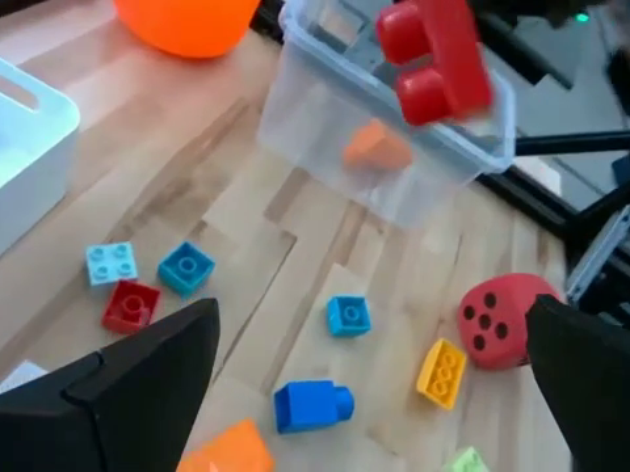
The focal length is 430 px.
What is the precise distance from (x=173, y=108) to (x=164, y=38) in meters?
0.083

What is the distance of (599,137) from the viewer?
53.8 centimetres

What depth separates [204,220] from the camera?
399mm

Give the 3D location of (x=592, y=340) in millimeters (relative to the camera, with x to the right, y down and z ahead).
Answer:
(53, 20, 78)

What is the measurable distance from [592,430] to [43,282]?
0.344 meters

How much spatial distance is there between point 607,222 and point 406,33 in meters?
0.563

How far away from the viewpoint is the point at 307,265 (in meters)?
0.421

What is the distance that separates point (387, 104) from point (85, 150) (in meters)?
0.273

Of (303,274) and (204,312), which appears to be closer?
(204,312)

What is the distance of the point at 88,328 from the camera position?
1.018ft

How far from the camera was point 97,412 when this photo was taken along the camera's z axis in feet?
0.201

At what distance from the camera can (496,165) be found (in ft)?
1.255

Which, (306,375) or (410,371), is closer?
(306,375)

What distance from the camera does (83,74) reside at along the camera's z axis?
0.430 meters

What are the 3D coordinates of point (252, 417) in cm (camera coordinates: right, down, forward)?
(-4.7, 13.9, 32.4)

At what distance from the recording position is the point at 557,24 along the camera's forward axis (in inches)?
7.82

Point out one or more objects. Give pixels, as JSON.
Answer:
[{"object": "clear tray", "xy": [381, 131]}]

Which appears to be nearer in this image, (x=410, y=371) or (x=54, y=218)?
(x=54, y=218)
